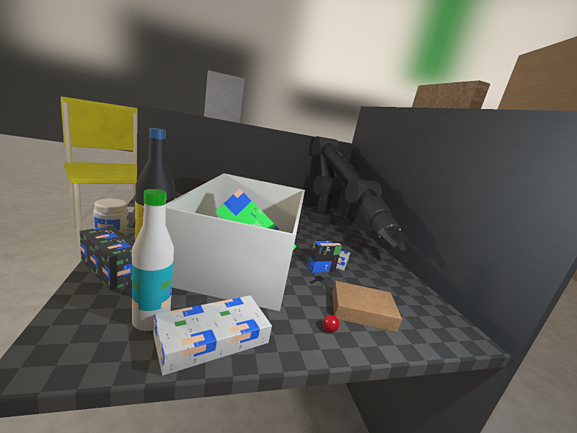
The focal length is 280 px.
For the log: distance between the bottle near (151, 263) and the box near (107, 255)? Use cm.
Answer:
Roughly 15.8 centimetres
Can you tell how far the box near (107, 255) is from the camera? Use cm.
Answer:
Roughly 52.1 centimetres
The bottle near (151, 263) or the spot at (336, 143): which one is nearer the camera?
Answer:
The bottle near (151, 263)
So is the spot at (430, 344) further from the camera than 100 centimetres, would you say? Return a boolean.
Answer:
False
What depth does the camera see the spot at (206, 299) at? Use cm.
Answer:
Roughly 56.9 centimetres
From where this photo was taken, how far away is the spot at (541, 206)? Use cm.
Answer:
Roughly 54.8 centimetres
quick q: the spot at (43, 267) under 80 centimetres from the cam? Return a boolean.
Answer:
False
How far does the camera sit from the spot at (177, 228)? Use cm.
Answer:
Roughly 54.0 centimetres
